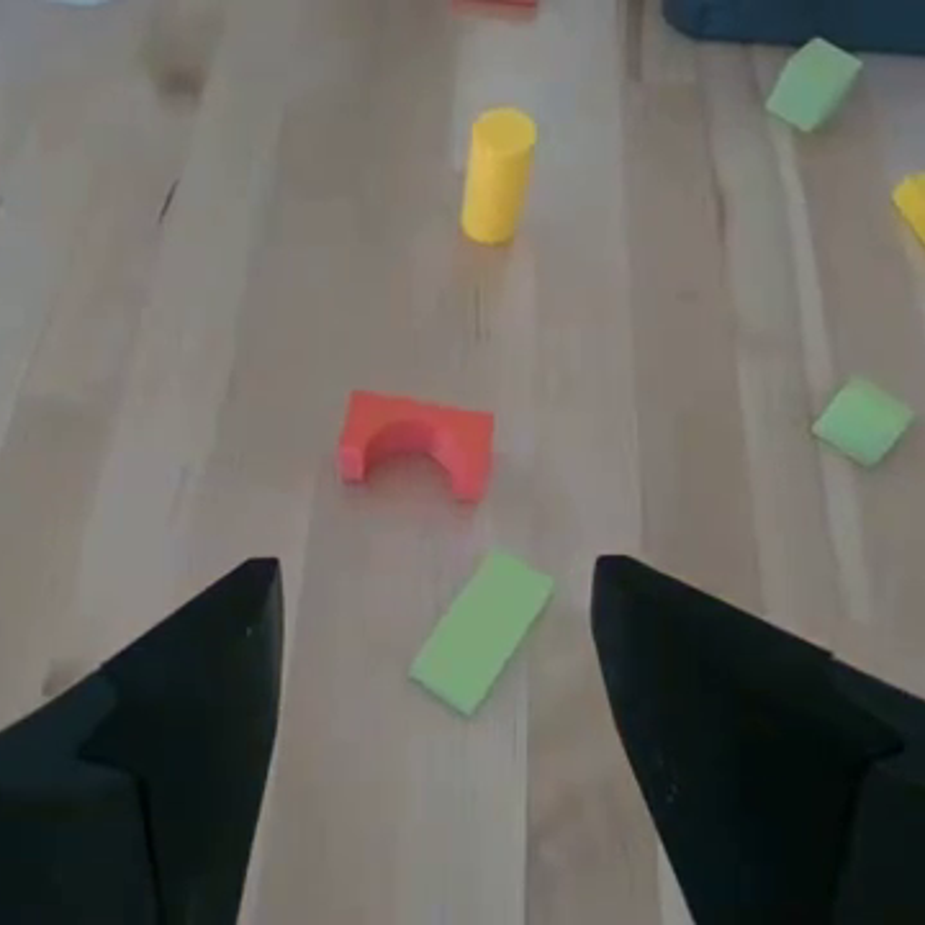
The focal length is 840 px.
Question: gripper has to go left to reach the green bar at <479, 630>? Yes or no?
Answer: No

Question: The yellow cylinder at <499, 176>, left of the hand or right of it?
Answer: That's right.

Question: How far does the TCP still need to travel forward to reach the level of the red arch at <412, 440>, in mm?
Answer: I'd say 244 millimetres.

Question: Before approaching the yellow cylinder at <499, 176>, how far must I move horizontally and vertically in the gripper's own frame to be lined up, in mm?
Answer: Go 51 millimetres to the right and 43 millimetres up.

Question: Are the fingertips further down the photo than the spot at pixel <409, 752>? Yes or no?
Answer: No.

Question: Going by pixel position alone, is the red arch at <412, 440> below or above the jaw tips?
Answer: The red arch at <412, 440> appears above the jaw tips in the image.

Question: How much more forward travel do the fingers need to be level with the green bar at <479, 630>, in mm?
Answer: 185 millimetres or so.

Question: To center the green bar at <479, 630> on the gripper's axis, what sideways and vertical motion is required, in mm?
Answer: To center the green bar at <479, 630> on the tool axis, the gripper moves 33 millimetres to the right and 121 millimetres down.

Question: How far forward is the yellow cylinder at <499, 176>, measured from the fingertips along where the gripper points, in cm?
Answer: The yellow cylinder at <499, 176>: 31.4 centimetres.

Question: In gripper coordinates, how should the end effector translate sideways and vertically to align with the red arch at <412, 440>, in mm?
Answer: To line the gripper up with the red arch at <412, 440> in its own frame, it should move 9 millimetres to the right and 63 millimetres down.

